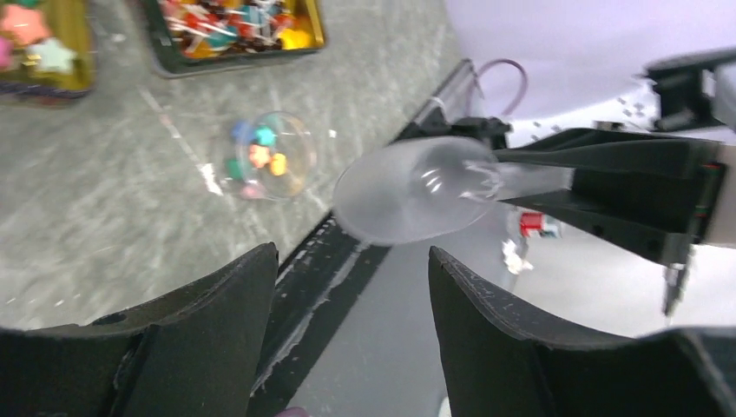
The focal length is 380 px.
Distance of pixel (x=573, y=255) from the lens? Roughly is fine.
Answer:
Estimated at 1.28 m.
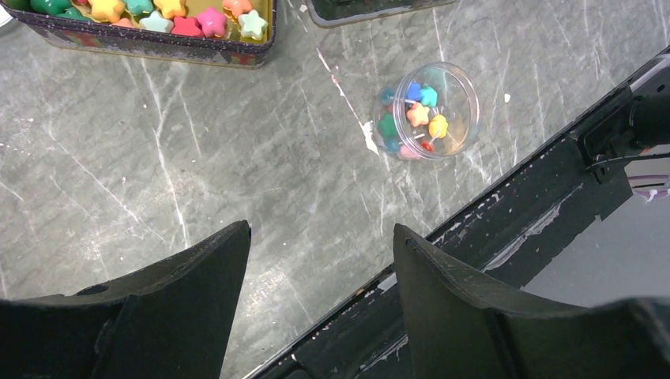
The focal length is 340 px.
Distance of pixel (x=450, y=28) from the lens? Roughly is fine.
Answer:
Estimated at 0.36 m.
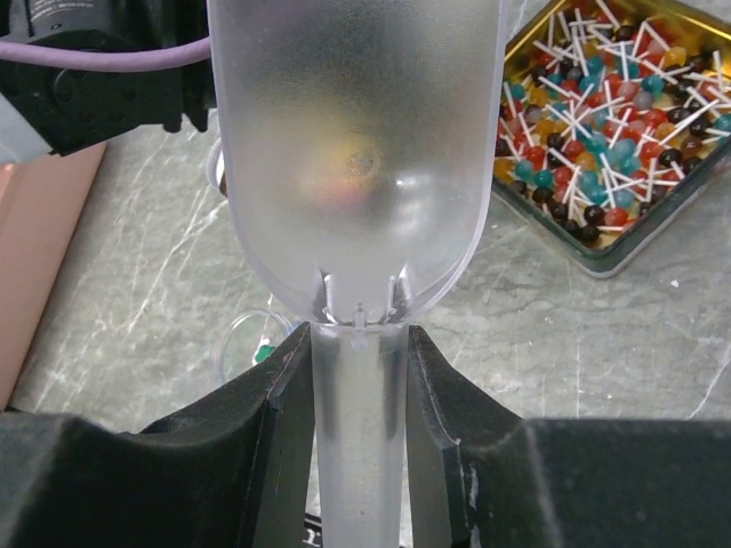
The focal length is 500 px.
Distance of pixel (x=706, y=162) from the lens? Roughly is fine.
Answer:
Estimated at 0.31 m.
